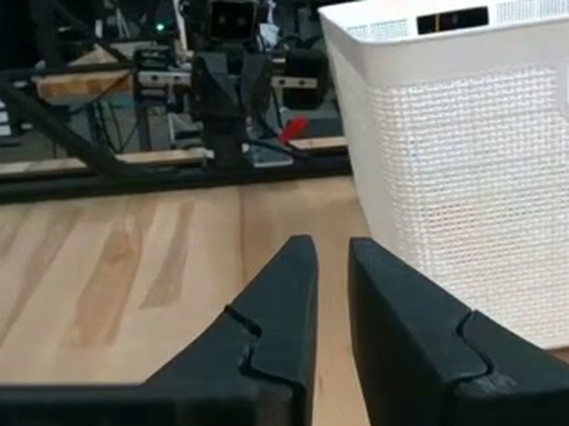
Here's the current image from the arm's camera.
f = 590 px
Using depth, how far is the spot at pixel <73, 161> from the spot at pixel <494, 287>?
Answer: 658 millimeters.
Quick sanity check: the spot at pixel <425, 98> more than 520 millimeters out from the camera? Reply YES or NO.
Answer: NO.
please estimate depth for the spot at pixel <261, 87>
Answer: 539 millimeters.
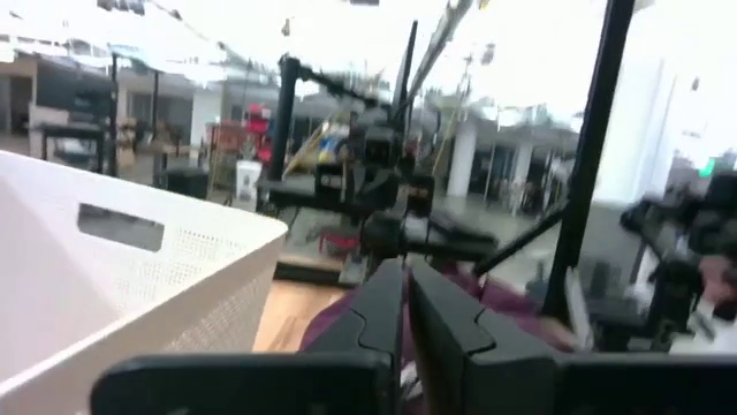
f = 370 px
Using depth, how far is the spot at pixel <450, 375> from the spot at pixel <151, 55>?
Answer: 5111 millimeters.
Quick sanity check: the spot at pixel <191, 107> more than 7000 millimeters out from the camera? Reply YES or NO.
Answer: NO.
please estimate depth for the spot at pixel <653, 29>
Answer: 3446 millimeters.
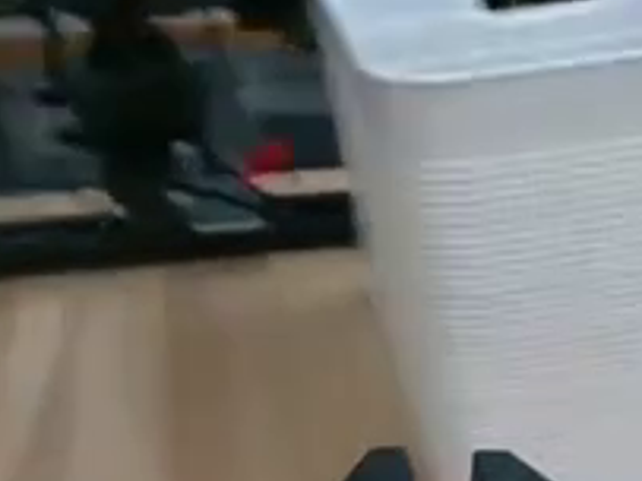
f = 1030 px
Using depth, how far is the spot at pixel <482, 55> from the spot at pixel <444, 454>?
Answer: 344 millimeters.
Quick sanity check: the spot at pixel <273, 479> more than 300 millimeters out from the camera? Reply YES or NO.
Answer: YES.
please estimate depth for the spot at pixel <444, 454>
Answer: 392 millimeters.
